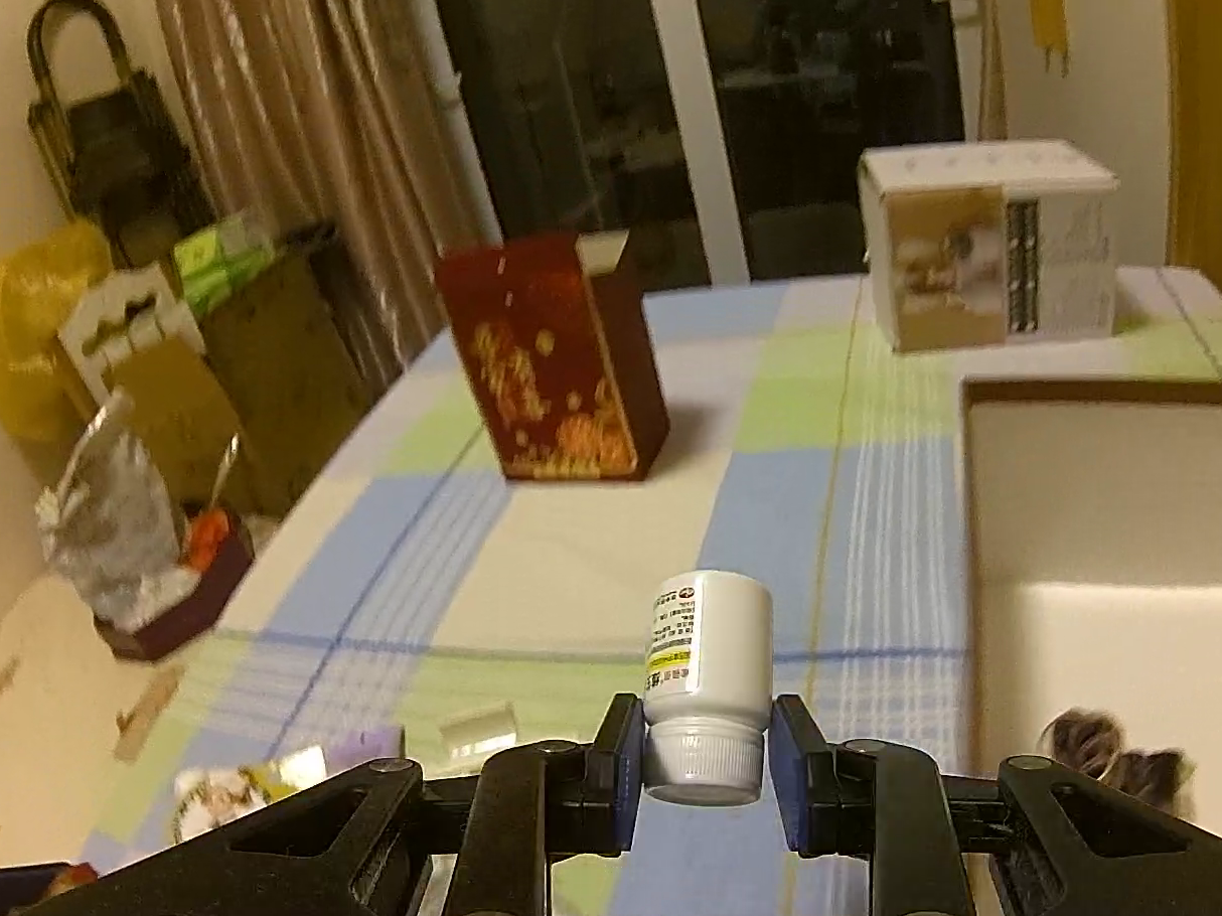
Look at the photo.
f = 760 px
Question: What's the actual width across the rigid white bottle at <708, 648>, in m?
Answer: 0.024

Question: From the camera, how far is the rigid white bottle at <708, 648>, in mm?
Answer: 142

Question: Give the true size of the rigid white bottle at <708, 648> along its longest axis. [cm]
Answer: 4.7

